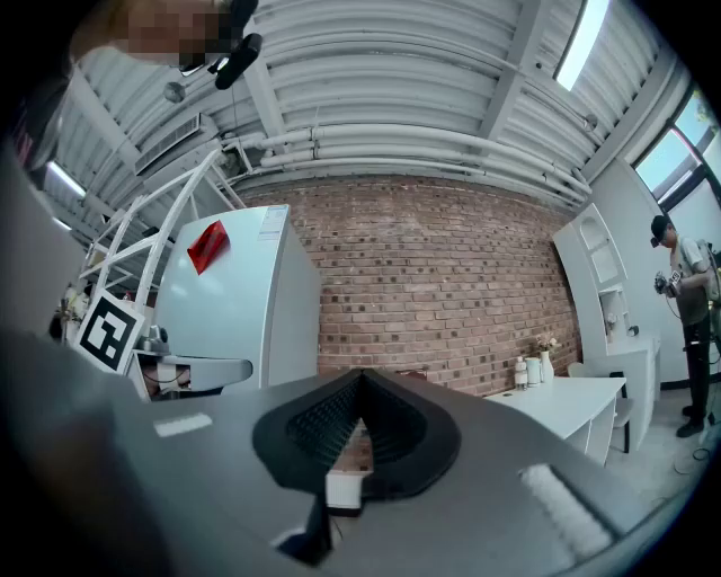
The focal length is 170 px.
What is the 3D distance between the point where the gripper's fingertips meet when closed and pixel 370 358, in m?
0.856

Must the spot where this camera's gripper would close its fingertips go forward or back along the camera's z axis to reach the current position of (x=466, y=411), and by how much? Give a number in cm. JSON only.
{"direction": "back", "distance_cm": 5.5}

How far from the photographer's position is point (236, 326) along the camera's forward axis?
0.349 meters

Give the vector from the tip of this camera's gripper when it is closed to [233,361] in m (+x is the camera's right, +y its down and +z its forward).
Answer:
(-0.122, 0.023, 0.031)

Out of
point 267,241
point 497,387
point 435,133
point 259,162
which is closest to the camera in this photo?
point 267,241

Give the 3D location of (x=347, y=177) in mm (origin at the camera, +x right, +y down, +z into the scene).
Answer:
(-137, -979, 1387)

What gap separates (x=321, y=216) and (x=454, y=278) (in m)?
1.050

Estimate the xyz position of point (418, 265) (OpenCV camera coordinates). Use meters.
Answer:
(0.362, -0.130, 1.066)

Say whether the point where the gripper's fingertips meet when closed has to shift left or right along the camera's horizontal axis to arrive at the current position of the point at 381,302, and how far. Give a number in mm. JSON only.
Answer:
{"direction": "right", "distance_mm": 117}

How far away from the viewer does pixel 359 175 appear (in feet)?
4.574

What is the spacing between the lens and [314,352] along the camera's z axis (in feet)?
2.584

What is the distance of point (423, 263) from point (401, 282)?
0.204 metres

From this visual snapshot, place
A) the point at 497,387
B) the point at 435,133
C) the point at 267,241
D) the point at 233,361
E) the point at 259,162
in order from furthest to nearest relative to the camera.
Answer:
the point at 259,162 > the point at 435,133 > the point at 497,387 > the point at 267,241 > the point at 233,361

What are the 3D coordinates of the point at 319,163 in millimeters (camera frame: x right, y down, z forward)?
(-359, -1008, 1213)

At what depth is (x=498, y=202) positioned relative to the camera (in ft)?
4.174

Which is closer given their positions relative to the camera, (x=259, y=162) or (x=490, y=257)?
(x=490, y=257)

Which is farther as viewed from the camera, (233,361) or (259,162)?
(259,162)

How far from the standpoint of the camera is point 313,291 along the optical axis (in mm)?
808

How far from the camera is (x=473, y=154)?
109.9cm

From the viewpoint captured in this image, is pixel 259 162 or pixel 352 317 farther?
pixel 259 162

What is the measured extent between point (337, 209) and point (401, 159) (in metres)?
0.685

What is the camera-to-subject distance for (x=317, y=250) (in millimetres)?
1125

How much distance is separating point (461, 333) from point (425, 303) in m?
0.283

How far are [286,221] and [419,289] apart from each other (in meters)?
0.821

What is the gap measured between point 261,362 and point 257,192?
5.655ft

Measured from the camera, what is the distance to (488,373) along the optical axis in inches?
32.13

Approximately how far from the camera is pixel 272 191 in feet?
4.529
